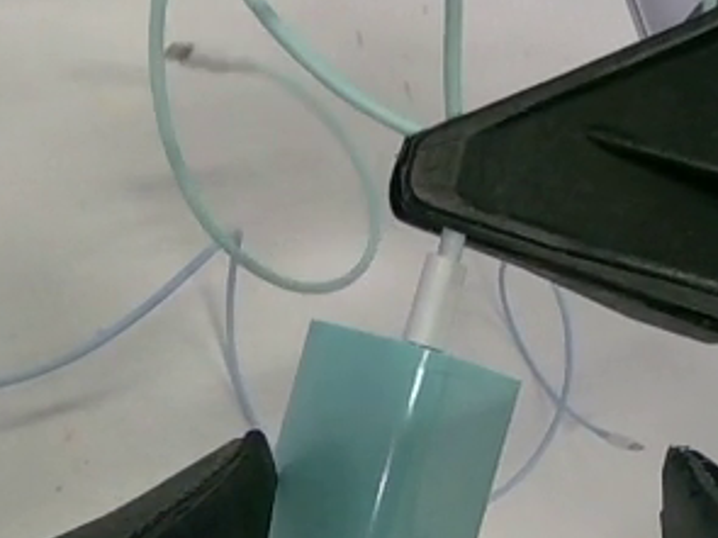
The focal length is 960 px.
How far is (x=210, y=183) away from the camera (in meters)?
0.427

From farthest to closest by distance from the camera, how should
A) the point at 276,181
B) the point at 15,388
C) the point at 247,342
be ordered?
the point at 276,181
the point at 247,342
the point at 15,388

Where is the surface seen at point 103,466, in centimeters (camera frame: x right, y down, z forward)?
(-9.2, 7.2, 35.9)

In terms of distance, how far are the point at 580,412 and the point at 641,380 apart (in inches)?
2.82

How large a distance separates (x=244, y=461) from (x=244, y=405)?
268mm

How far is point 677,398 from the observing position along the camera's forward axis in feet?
1.987

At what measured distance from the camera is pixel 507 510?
0.478 meters

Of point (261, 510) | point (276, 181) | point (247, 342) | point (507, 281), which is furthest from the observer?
point (507, 281)

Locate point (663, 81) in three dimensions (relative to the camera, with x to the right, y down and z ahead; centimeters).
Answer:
(5.7, -3.5, 17.5)

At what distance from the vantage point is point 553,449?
515 mm

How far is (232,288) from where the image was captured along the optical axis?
0.417m

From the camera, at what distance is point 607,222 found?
17.2cm

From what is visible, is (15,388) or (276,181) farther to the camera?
(276,181)

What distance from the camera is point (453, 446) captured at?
15.0 centimetres

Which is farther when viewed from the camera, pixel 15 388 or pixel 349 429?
pixel 15 388

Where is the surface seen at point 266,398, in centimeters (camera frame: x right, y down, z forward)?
(-3.8, 5.5, 41.0)

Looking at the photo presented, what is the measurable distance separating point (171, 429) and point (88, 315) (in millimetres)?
53

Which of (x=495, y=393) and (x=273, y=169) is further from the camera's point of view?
(x=273, y=169)

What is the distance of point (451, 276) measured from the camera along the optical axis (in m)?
0.166

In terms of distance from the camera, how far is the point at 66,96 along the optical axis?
1.305ft

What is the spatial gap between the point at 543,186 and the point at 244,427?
0.839 ft

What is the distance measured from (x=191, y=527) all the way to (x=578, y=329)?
470 millimetres

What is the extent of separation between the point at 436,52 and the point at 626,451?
10.21 inches
